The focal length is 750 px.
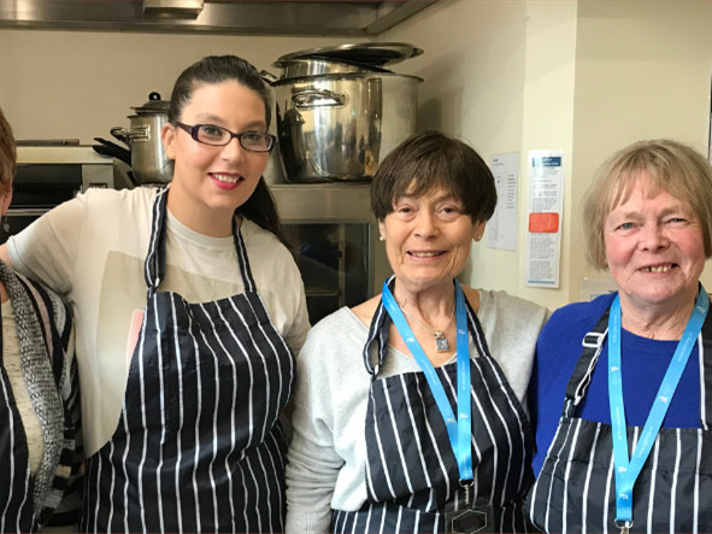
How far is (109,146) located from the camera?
7.09 feet

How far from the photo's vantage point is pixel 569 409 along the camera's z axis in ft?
4.21

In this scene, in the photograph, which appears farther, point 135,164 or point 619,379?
point 135,164

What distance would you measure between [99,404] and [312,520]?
1.49ft

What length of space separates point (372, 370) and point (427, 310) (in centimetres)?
18

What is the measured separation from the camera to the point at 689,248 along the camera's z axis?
1.20 metres

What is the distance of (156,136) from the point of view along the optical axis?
1992mm

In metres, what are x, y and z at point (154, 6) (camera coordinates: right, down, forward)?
(-0.72, -0.94, 2.65)

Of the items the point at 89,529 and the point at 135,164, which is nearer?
the point at 89,529

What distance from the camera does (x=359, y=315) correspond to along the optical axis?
4.74 ft

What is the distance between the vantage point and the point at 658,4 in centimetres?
175

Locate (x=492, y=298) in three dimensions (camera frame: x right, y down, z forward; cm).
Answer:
(26, 6, 149)

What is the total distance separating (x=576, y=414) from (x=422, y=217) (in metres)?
0.42

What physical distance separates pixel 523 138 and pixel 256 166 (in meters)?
0.81

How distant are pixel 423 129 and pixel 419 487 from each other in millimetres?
1461

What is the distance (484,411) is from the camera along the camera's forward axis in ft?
4.41

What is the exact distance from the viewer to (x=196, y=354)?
132 centimetres

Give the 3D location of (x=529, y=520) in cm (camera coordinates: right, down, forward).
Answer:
(31, 45, 136)

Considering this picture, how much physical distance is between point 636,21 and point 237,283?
108 centimetres

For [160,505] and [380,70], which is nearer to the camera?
[160,505]

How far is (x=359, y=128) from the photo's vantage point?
200 cm
